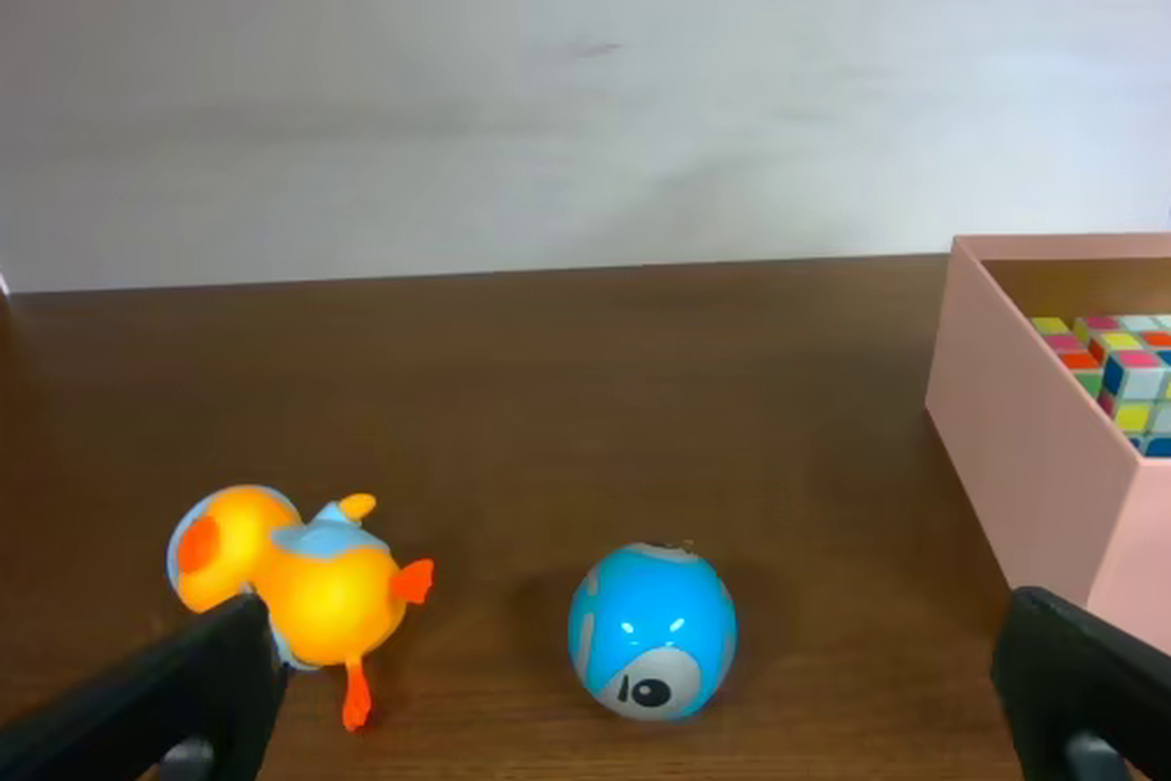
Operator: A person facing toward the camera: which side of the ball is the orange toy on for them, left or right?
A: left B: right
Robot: B
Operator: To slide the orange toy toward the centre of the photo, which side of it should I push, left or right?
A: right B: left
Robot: B
